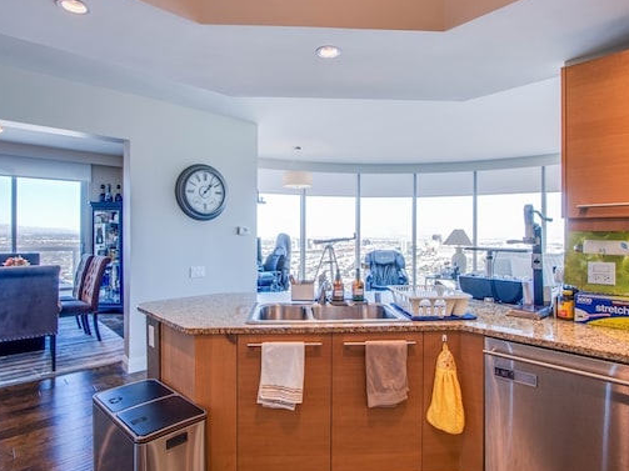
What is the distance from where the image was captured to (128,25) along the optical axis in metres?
1.78

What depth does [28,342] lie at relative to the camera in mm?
4083

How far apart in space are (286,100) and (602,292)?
297cm

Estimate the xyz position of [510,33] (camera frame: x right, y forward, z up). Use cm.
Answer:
(96, 182, 99)

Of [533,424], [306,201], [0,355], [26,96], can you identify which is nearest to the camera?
[533,424]

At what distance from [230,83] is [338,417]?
6.97 ft

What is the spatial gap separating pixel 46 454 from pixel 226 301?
1415 millimetres

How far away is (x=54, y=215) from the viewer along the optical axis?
623cm

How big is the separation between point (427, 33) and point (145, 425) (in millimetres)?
2211

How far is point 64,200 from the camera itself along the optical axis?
631cm

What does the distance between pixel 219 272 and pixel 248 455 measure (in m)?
2.59

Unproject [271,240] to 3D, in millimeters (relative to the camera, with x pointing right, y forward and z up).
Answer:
(-871, 7629, -99)

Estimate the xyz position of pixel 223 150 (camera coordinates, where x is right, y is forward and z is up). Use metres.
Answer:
(-1.04, 4.26, 0.97)

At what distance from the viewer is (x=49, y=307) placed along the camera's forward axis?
140 inches

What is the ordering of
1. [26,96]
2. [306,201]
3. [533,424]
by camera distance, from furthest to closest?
[306,201], [26,96], [533,424]

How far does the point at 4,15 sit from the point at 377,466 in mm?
2788

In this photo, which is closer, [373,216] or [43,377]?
[43,377]

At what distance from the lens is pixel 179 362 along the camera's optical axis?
6.43ft

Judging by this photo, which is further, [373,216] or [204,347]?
[373,216]

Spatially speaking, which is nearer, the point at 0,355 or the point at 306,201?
the point at 0,355

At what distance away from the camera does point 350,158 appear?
6796mm

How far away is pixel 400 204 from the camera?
7.60 metres

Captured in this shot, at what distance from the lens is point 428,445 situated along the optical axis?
6.26 feet
